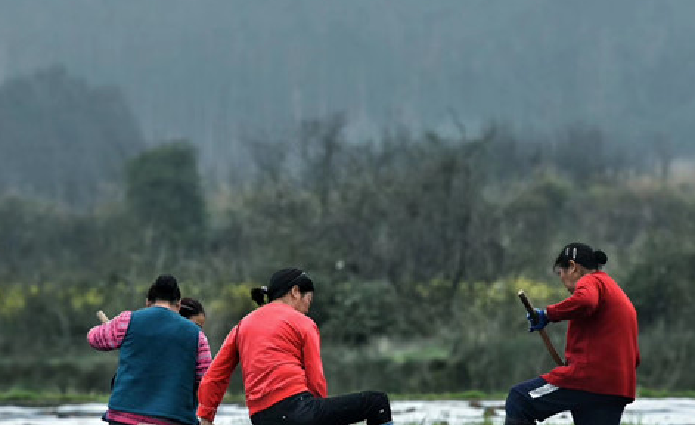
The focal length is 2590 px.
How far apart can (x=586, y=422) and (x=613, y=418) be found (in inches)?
6.3

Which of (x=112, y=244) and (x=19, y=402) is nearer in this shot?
(x=19, y=402)

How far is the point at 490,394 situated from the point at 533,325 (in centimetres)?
1783

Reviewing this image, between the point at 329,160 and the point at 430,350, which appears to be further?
the point at 329,160

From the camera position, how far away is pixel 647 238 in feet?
152

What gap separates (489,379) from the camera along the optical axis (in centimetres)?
3748

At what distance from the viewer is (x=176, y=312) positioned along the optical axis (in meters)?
15.5

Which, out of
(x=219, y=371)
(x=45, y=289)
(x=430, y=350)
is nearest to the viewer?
(x=219, y=371)

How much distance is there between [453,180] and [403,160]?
20.7 feet

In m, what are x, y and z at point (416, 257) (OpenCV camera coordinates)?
(1.38, 0.90, 51.56)

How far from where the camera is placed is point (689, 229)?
45.5 meters

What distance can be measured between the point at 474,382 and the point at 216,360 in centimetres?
2377

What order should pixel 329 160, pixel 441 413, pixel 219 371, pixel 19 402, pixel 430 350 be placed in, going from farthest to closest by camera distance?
pixel 329 160
pixel 430 350
pixel 19 402
pixel 441 413
pixel 219 371

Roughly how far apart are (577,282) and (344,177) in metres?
44.7

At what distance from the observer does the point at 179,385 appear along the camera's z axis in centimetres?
1512

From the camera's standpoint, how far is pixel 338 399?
43.0 feet

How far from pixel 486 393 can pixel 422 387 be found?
146 inches

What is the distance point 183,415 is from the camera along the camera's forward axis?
15.1 meters

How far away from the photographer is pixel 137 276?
48.0 m

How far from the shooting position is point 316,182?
61611 mm

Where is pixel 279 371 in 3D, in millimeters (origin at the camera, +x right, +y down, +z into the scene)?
(-349, 817, 13320)

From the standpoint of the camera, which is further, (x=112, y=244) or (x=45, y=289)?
(x=112, y=244)

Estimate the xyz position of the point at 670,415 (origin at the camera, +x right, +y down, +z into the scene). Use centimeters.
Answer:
(318, 200, 2550)
